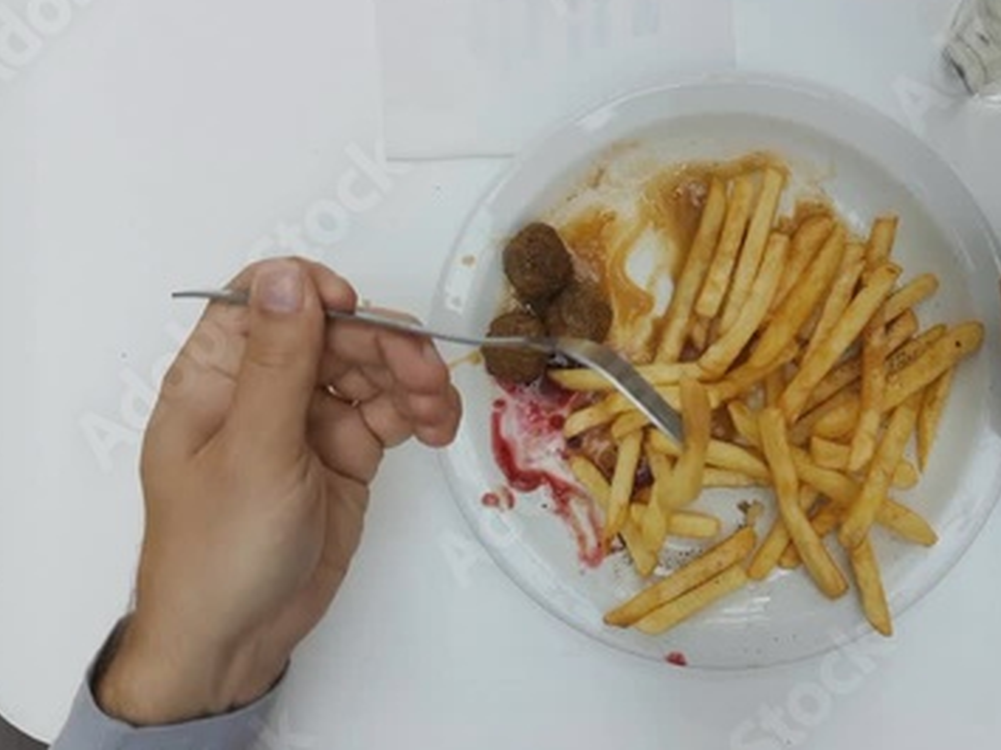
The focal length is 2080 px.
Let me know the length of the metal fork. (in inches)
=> 7.9 inches
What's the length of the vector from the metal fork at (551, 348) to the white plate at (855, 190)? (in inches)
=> 5.8 inches
